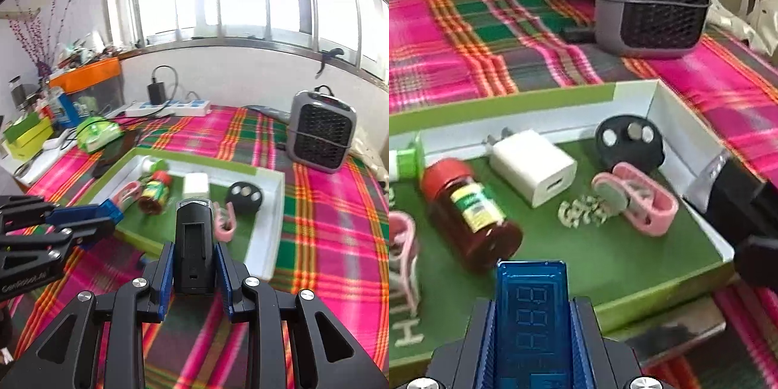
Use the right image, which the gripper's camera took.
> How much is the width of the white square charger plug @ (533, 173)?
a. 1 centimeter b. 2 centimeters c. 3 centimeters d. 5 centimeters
d
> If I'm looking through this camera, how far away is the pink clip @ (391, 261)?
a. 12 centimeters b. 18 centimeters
b
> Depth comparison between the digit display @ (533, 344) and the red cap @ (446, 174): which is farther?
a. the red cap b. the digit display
a
